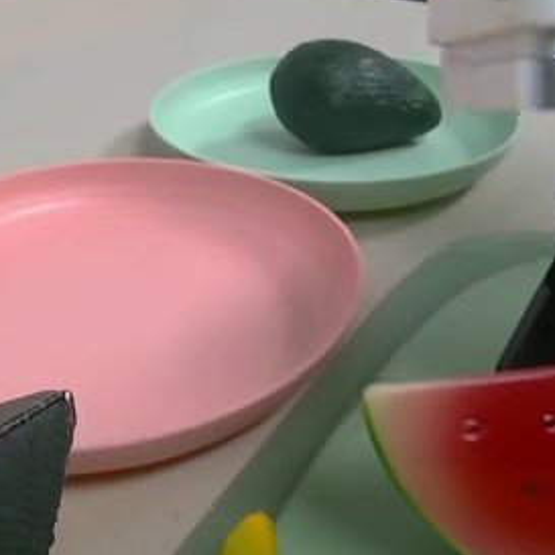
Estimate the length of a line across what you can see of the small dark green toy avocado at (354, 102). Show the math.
Real size ≈ 5.2 cm
Opposite edges: (354, 43), (354, 153)
Size in the image = 153 - 43 = 110 px
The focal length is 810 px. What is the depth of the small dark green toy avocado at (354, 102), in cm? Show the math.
Depth = focal length · real size / size in the image = 810 · 5.2 / 110 = 38.3 cm
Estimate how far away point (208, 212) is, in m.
0.338
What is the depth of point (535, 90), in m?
0.140
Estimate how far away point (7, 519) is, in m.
0.079
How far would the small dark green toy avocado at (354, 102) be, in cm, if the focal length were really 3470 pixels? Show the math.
Depth = focal length · real size / size in the image = 3470 · 5.2 / 110 = 164.0 cm
